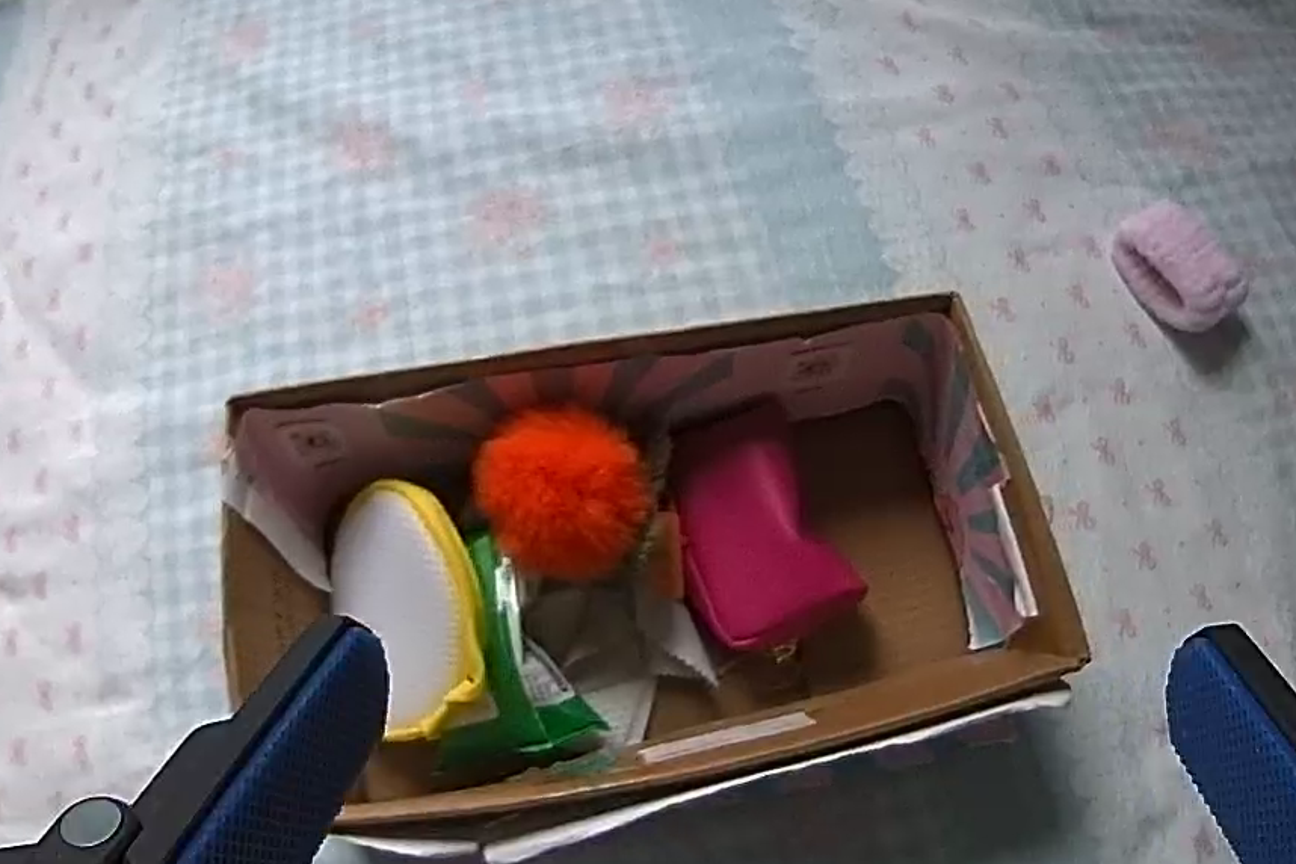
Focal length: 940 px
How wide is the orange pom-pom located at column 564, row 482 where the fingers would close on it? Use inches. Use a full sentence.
Width-wise, the orange pom-pom located at column 564, row 482 comes in at 2.9 inches.
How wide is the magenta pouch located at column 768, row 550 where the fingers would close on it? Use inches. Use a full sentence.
Width-wise, the magenta pouch located at column 768, row 550 comes in at 2.4 inches.
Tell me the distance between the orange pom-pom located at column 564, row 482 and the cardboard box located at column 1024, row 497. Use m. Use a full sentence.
The cardboard box located at column 1024, row 497 lies at a distance from the orange pom-pom located at column 564, row 482 of about 0.180 meters.
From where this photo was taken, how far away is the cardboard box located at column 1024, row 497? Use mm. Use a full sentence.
Along the camera's viewing axis, the cardboard box located at column 1024, row 497 is 358 millimeters out.
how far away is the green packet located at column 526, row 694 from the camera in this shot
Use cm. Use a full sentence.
In camera coordinates, the green packet located at column 526, row 694 has a depth of 35.2 centimeters.
